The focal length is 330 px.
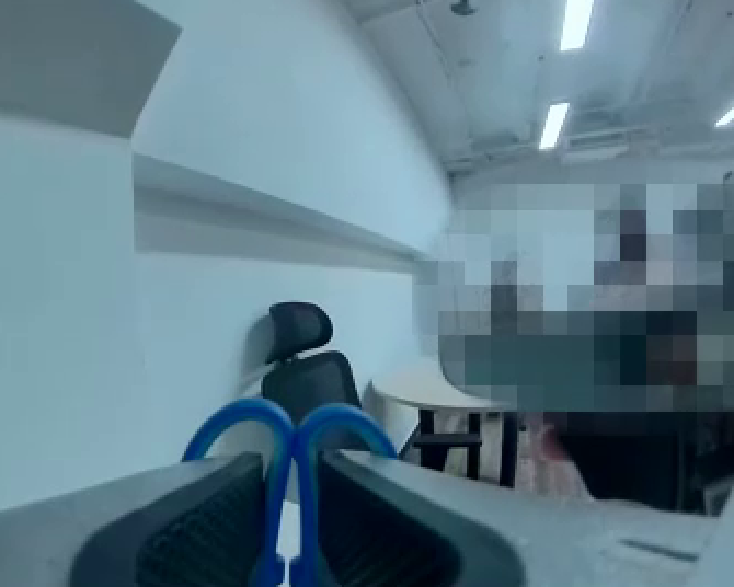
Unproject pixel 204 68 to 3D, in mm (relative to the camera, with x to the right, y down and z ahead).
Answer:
(-357, -539, 629)

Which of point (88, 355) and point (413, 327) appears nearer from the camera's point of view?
point (88, 355)

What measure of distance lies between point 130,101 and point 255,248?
0.624 meters

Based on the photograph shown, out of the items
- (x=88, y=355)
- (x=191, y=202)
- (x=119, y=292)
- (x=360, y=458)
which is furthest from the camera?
(x=191, y=202)

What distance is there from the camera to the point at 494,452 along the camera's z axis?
2.204m

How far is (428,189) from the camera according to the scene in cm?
314.5

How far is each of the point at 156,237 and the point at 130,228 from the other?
0.249 meters

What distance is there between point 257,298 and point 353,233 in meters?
0.684

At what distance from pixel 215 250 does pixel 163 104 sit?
40.8 centimetres

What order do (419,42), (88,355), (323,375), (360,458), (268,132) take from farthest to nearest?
(419,42), (323,375), (268,132), (88,355), (360,458)

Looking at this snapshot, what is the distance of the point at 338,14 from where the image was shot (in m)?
1.611

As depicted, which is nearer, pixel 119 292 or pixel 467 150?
pixel 119 292

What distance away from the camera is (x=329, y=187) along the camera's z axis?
1.179m

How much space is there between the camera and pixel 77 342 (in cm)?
34.2

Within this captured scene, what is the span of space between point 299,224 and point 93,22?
3.190ft

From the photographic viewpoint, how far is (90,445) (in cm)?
34.0

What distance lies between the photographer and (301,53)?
111.1 cm

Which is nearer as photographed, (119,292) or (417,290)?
(119,292)

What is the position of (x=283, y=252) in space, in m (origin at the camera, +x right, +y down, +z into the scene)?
(-0.289, -0.144, 1.130)

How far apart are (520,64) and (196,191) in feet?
11.771

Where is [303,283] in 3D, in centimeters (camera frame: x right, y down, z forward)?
(-23.8, -3.8, 123.3)

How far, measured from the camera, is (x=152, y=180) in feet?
1.937

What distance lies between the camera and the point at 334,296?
1.459 metres
